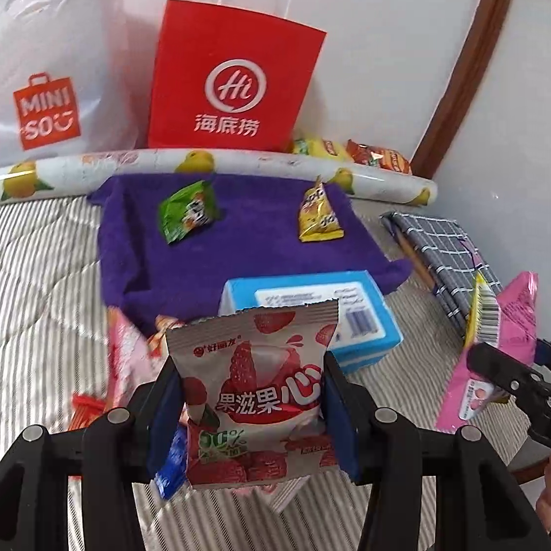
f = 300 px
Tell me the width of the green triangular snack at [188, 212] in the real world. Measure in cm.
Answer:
4.9 cm
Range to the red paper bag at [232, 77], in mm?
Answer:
346 mm
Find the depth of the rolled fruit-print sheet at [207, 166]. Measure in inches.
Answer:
15.4 in
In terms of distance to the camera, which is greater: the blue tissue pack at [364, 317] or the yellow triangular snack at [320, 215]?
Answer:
the yellow triangular snack
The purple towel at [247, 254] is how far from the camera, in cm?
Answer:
36.3 cm
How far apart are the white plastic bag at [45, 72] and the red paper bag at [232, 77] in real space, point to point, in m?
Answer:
0.249 m
